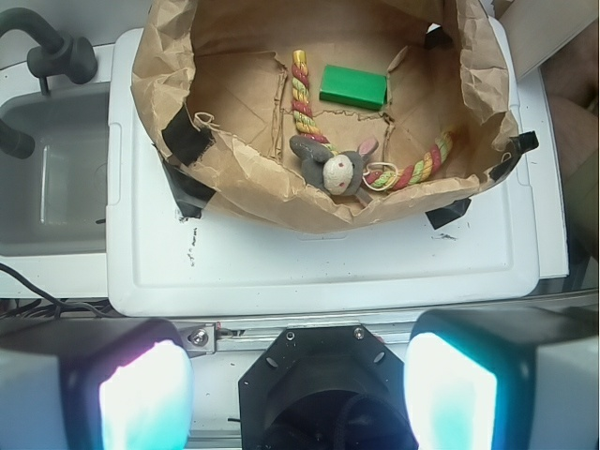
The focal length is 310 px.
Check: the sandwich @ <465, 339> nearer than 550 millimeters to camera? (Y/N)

I don't see a sandwich.

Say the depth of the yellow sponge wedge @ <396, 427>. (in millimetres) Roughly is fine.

This photo doesn't show any yellow sponge wedge.

